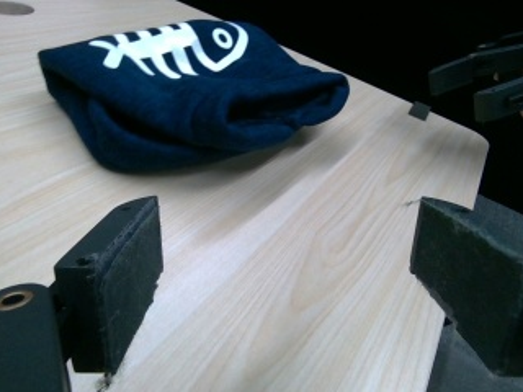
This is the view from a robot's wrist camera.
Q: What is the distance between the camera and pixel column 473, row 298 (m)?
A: 0.075 metres.
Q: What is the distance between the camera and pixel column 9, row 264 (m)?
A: 0.165 metres.
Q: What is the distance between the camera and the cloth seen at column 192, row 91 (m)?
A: 0.231 metres.
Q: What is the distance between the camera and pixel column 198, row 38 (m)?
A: 0.302 metres.
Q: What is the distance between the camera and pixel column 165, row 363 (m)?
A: 0.147 metres.
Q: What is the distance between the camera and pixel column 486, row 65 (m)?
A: 0.331 metres.
